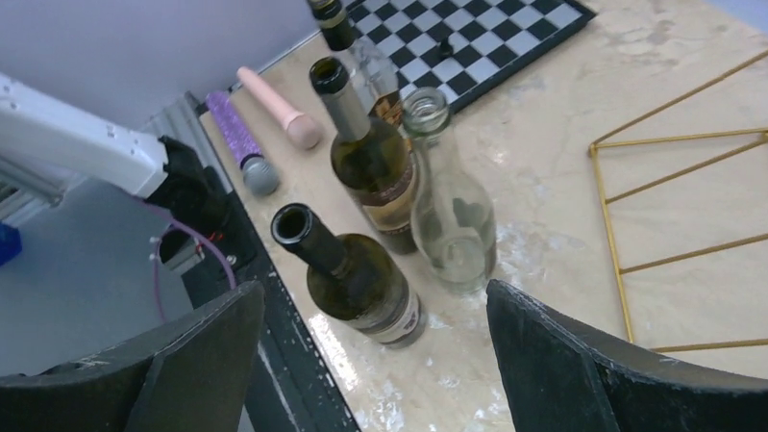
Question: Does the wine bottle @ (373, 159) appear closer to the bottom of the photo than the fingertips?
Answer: no

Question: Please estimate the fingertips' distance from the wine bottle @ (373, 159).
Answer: 237 mm

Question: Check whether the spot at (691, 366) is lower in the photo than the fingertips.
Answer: yes

